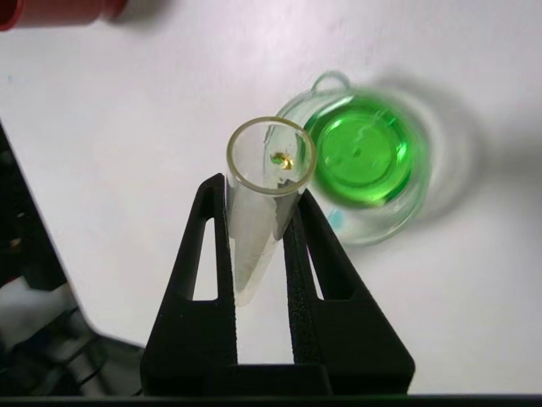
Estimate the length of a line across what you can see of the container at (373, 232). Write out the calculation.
Actual size ≈ 10.6 cm
Edges: (320, 75), (408, 223)
Size in pixels = √((408 − 320)² + (223 − 75)²) = 172 px
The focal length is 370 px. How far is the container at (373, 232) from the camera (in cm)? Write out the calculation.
Distance = focal length × actual size / size in pixels = 370 × 10.6 / 172 = 22.8 cm
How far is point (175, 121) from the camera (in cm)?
29.9
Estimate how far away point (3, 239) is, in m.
1.18
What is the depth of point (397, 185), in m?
0.22
